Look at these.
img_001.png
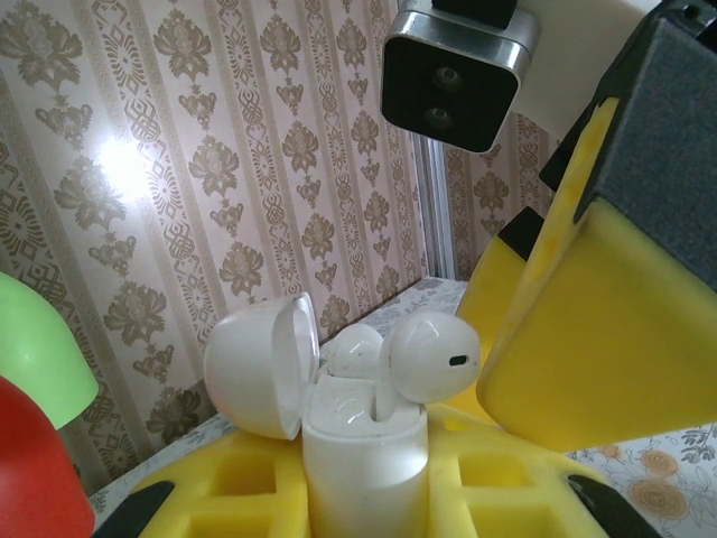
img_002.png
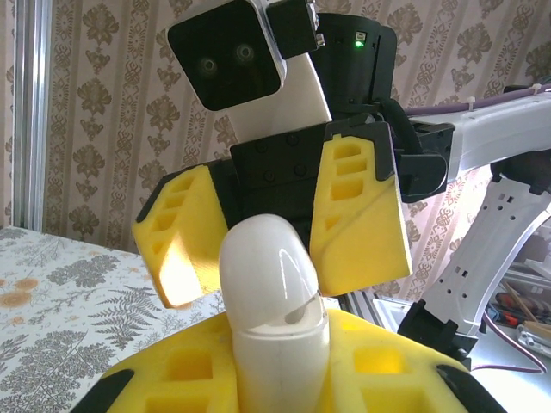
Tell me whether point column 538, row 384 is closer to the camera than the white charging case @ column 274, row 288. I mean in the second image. no
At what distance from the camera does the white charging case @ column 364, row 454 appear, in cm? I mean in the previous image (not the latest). 6.0
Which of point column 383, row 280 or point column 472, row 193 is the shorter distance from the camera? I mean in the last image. point column 383, row 280
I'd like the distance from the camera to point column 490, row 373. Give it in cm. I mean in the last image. 59.8
